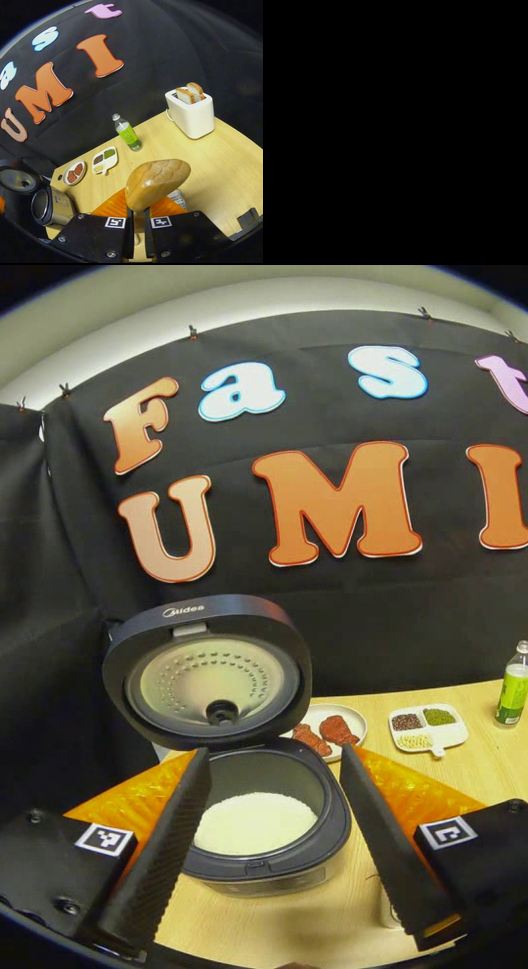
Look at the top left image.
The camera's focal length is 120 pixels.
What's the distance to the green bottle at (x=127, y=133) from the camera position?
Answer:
47.4 cm
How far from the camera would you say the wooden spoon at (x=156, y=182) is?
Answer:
6.9 cm
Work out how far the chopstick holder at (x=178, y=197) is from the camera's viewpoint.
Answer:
23.9 cm
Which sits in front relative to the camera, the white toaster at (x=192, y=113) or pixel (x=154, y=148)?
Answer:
The white toaster at (x=192, y=113)
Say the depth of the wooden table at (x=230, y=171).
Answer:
23.0 cm
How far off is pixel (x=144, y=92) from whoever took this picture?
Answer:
65.4 cm
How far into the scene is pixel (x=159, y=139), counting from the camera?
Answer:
52.0 cm
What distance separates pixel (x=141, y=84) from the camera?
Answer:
62.8 cm
